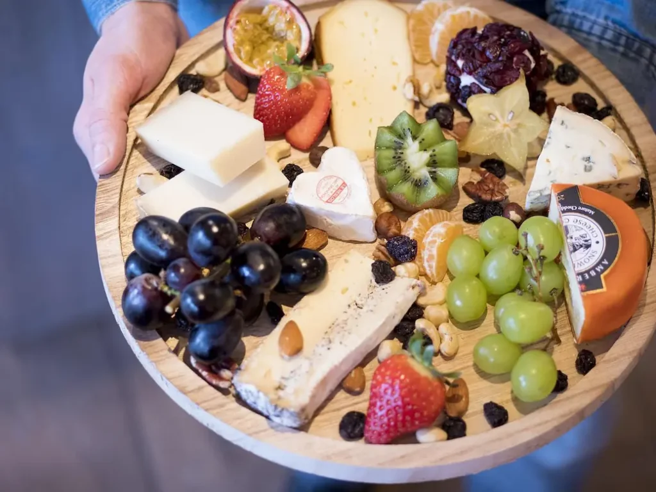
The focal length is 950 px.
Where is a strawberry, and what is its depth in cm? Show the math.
Location: (404, 394)
Endpoints: (378, 442), (430, 346)
Size in the image = √((430 - 378)² + (442 - 346)²) = 109 px
Actual size ≈ 5.3 cm
Distance = focal length · actual size / size in the image = 950 · 5.3 / 109 = 46.2 cm
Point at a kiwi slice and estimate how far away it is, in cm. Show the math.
Location: (415, 163)
Endpoints: (397, 116), (432, 207)
Size in the image = √((432 - 397)² + (207 - 116)²) = 97 px
Actual size ≈ 5.5 cm
Distance = focal length · actual size / size in the image = 950 · 5.5 / 97 = 53.9 cm
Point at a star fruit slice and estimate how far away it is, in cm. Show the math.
Location: (503, 125)
Endpoints: (492, 154), (523, 72)
Size in the image = √((523 - 492)² + (154 - 72)²) = 88 px
Actual size ≈ 5.0 cm
Distance = focal length · actual size / size in the image = 950 · 5.0 / 88 = 54.0 cm
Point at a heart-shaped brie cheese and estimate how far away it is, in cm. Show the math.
Location: (336, 196)
Endpoints: (321, 156), (362, 241)
Size in the image = √((362 - 321)² + (241 - 156)²) = 94 px
Actual size ≈ 5.2 cm
Distance = focal length · actual size / size in the image = 950 · 5.2 / 94 = 52.6 cm
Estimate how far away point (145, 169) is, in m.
0.552
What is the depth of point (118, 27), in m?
0.605
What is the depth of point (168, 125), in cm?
53.8
